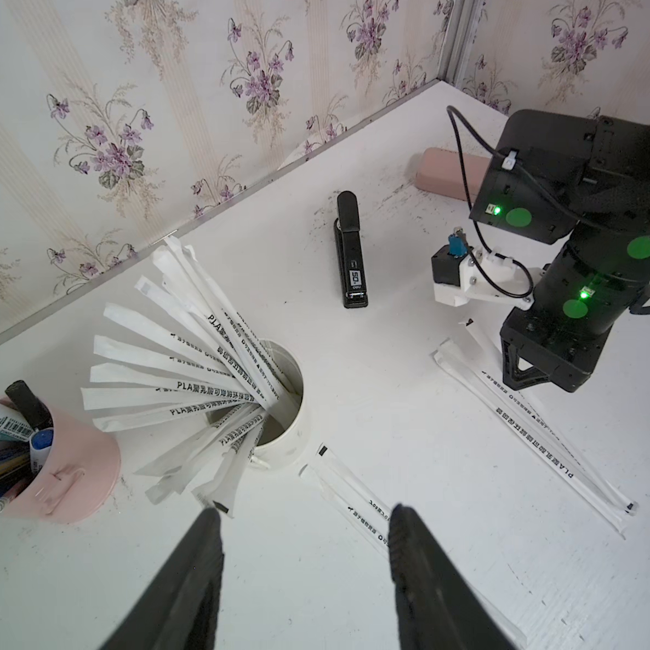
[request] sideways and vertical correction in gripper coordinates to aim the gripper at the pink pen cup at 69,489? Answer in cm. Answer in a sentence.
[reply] To line the gripper up with the pink pen cup at 69,489 in its own frame, it should move 21.9 centimetres left and 19.2 centimetres down.
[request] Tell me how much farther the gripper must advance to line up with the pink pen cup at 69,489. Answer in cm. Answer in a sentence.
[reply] The forward offset of the pink pen cup at 69,489 from the gripper's fingertips along the tool axis is 16.9 centimetres.
